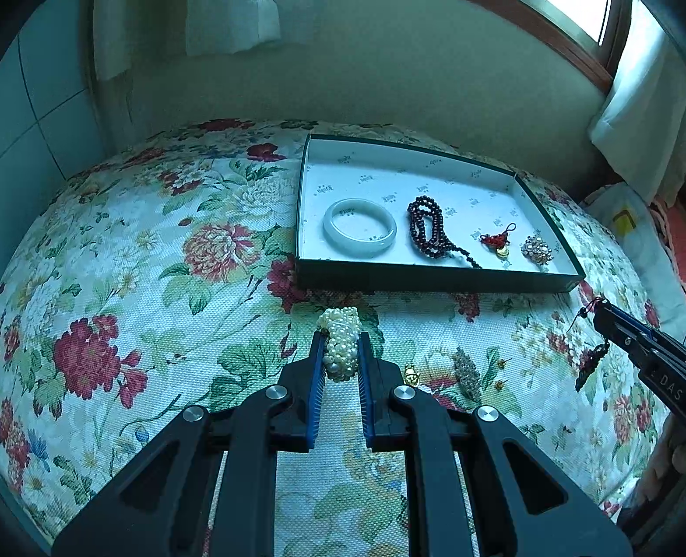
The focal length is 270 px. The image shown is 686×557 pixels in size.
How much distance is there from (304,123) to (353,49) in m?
0.188

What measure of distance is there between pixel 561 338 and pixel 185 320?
34.9cm

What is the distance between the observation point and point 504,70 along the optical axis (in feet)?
1.257

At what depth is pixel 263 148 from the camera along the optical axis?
36.8 cm

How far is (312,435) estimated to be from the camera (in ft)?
0.209

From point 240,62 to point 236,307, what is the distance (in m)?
0.497

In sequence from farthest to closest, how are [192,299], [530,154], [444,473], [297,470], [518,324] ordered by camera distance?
1. [530,154]
2. [518,324]
3. [192,299]
4. [297,470]
5. [444,473]

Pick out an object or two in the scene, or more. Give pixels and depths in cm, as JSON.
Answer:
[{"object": "narrow stone-set brooch", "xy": [466, 373], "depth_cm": 17.3}]

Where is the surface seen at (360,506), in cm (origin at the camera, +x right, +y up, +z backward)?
(1.1, -13.6, -11.8)

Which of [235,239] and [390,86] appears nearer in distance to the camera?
[235,239]

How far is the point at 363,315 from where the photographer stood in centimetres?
20.1

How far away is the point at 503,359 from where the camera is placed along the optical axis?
0.614 feet

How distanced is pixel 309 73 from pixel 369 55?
0.125 metres

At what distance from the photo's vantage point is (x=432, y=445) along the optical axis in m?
0.053

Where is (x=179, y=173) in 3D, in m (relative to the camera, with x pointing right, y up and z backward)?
(-0.212, 0.136, -0.284)

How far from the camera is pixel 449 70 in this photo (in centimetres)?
40.7

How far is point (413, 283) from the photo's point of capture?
0.683ft

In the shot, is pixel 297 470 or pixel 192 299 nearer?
pixel 297 470
